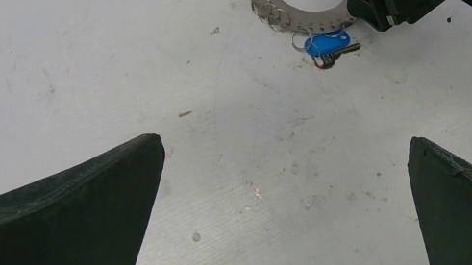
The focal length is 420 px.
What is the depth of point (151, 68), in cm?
39.8
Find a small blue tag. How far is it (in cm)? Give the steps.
Location: (327, 42)
Edge pixels: (305, 47), (350, 40)
Span in the image = √((350 − 305)² + (47 − 40)²) = 46 px
Physical span ≈ 4.8 cm
Depth = focal length × physical span ÷ span in the image = 420 × 4.8 ÷ 46 = 43.8 cm
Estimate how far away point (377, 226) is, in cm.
35.7
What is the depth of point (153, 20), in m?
0.419
